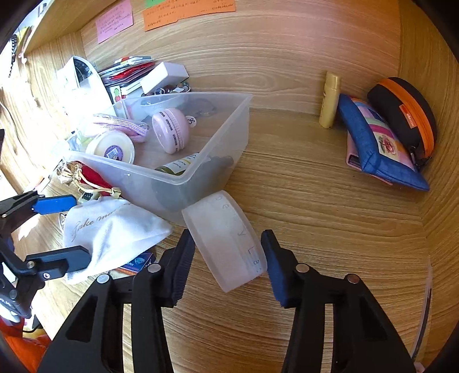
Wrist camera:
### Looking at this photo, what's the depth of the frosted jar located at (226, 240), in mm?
It's 90 millimetres away.

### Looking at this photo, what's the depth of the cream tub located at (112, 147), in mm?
It's 187 millimetres away.

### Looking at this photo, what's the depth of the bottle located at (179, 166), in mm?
It's 145 millimetres away.

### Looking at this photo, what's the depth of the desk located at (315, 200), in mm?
It's 170 millimetres away.

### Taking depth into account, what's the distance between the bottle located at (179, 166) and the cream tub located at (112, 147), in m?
It comes to 0.118 metres.

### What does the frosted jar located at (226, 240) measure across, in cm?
Somewhere near 3.1 centimetres.

